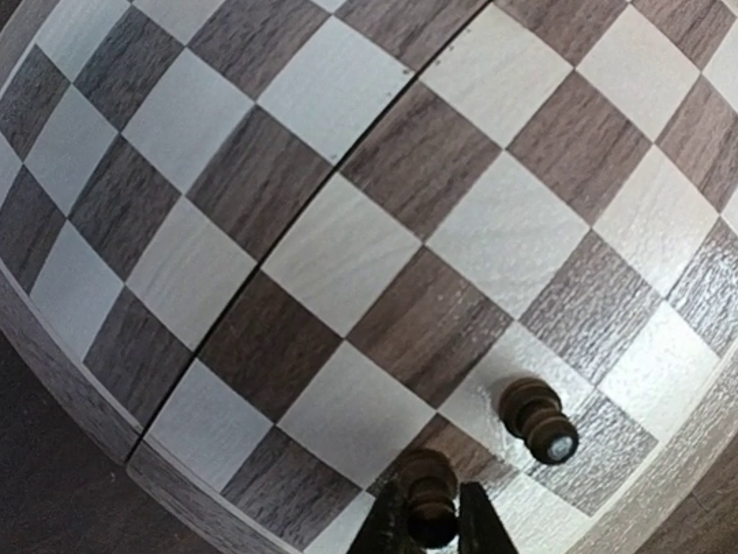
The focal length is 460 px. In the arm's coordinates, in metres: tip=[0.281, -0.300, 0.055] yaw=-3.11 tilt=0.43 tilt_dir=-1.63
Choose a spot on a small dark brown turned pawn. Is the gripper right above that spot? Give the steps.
Small dark brown turned pawn: at (531, 410)
Spot straight below the gripper: (435, 501)
Gap right in the picture ~ 0.023 m
Gap up in the picture ~ 0.019 m
Picture right, in the arm's axes = (cos(yaw), sin(yaw)) = (cos(-3.11), sin(-3.11)) = (-1.000, -0.032)
Picture up, in the arm's axes = (-sin(yaw), cos(yaw)) = (0.032, -1.000)
Move = gap right * picture right + gap up * picture up = 0.023 * (-1.000, -0.032) + 0.019 * (0.032, -1.000) = (-0.022, -0.020) m
Goal = tip + move = (0.281, -0.300) + (-0.022, -0.020) = (0.259, -0.320) m
Distance to move = sqrt((-0.022)**2 + (-0.020)**2) = 0.030 m
Lined up (within 0.02 m)? 0.030 >= 0.02, so no
